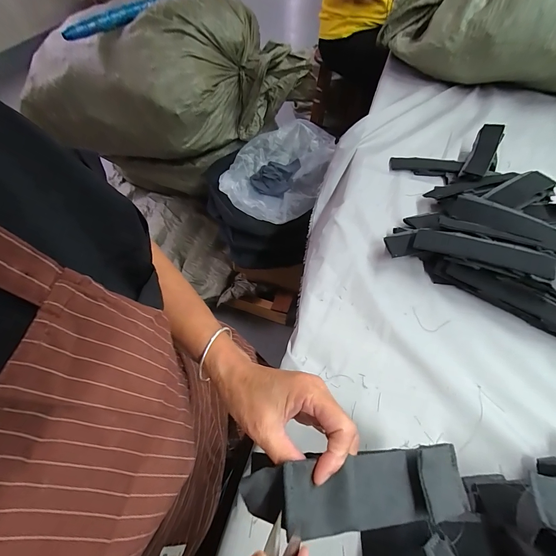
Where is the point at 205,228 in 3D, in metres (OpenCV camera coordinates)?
(-0.347, -0.237, 1.464)

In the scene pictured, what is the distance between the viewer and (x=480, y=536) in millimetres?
302

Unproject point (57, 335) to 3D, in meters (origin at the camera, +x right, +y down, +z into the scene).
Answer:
(-0.124, 0.032, 0.172)

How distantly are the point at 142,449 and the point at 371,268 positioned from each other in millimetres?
417

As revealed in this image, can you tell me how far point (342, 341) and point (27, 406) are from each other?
0.358m

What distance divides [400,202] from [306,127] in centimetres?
61.0

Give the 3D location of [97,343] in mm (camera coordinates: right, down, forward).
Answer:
(-112, 40, 190)

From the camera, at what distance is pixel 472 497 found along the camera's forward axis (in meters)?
0.324

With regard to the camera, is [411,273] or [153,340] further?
[411,273]

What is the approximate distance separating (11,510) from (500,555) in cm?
39.5

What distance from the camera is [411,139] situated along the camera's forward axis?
713 millimetres

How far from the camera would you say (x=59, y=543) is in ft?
0.558

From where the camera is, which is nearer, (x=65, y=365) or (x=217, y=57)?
(x=65, y=365)

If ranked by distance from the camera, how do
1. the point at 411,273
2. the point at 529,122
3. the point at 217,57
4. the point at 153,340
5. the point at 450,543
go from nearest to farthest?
the point at 153,340
the point at 450,543
the point at 411,273
the point at 529,122
the point at 217,57

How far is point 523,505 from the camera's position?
11.36 inches

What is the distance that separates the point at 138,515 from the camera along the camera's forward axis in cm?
19.9

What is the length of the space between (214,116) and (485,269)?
988 millimetres

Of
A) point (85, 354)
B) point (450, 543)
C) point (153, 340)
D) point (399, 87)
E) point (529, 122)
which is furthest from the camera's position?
point (399, 87)

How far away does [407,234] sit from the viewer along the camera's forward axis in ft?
1.661

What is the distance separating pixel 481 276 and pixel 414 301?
0.335ft

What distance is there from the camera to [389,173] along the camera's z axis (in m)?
0.660

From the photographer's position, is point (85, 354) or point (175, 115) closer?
point (85, 354)

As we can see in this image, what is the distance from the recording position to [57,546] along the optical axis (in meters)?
0.169
